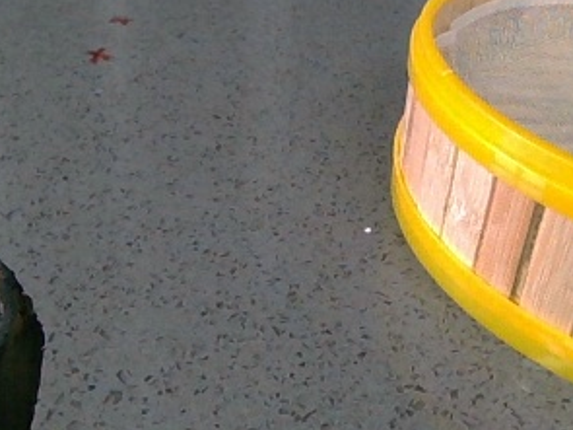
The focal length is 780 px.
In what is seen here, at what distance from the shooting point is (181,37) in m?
0.426

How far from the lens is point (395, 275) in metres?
0.273

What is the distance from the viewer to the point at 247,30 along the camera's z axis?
0.441 meters

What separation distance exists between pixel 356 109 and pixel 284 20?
11.3 cm

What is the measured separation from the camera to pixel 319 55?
41.8 cm

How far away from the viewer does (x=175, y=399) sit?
22.5 centimetres

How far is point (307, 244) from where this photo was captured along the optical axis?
28.5cm

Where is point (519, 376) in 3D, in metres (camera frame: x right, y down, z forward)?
(0.071, 0.049, 0.238)

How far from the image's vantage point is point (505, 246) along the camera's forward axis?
0.234 metres

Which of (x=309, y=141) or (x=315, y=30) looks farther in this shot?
(x=315, y=30)

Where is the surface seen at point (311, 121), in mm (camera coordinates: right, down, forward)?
(12, -43, 358)

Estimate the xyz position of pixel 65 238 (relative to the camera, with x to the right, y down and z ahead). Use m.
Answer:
(-0.080, 0.008, 0.281)

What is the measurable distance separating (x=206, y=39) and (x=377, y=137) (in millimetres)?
132

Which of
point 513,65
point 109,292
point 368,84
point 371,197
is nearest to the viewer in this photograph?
point 109,292

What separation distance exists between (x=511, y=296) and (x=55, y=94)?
0.771 ft

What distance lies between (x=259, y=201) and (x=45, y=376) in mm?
110

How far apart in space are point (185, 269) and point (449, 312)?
91mm

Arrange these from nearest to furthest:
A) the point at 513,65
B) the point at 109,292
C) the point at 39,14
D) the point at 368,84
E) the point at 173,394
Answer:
the point at 173,394, the point at 109,292, the point at 513,65, the point at 368,84, the point at 39,14

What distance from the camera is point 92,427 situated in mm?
216

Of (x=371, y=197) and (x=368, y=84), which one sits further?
(x=368, y=84)

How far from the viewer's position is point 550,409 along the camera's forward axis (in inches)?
9.00

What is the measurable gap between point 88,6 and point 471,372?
1.077 ft

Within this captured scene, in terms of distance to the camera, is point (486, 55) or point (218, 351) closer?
point (218, 351)
